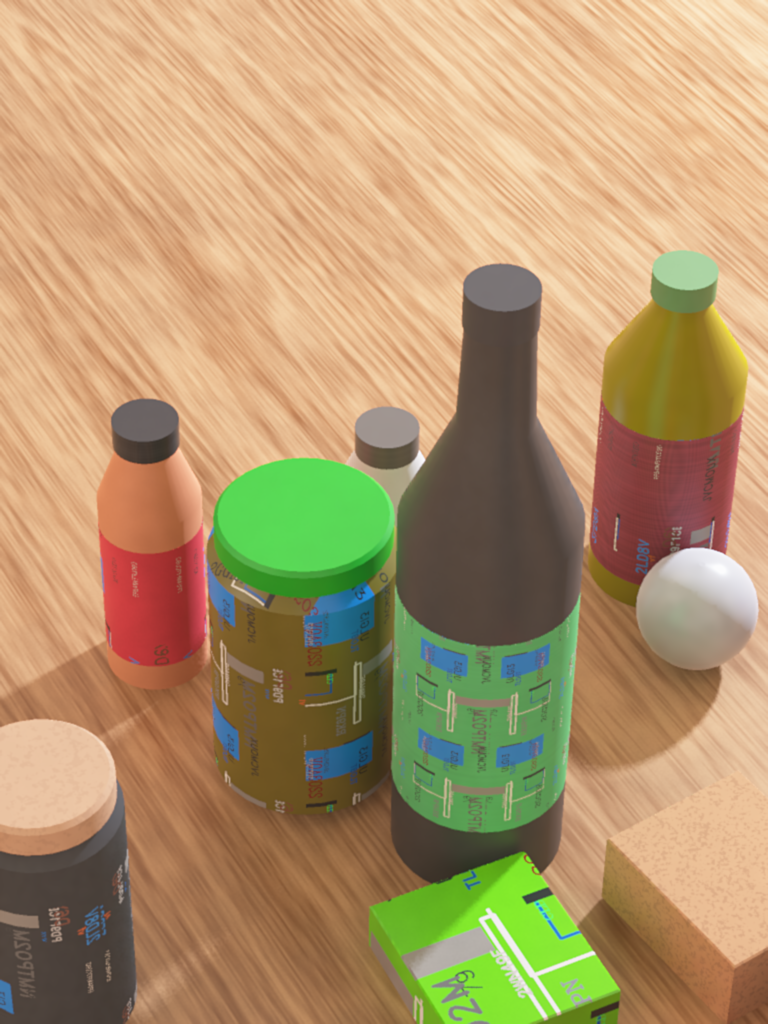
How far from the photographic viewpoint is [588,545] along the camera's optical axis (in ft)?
4.682

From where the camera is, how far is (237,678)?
1242 millimetres

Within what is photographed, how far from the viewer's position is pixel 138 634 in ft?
4.349

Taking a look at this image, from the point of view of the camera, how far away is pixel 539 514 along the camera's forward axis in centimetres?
113.0

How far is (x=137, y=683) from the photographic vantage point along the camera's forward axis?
1.347 m

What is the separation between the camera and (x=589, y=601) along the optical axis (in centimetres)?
139.7

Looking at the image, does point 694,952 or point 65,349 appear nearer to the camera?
point 694,952

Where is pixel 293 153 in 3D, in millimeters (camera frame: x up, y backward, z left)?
(208, -1679, 53)

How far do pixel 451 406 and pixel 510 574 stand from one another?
38.3cm

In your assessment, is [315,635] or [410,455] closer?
[315,635]

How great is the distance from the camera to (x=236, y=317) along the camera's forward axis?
1.562 m

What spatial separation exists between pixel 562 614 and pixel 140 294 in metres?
0.487

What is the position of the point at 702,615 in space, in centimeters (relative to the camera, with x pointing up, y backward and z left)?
(-4.7, -132.4, -14.6)

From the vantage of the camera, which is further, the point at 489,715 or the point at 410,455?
the point at 410,455

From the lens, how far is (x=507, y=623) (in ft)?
3.771

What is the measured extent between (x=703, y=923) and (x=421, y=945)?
11.7cm

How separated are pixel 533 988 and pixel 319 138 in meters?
0.662
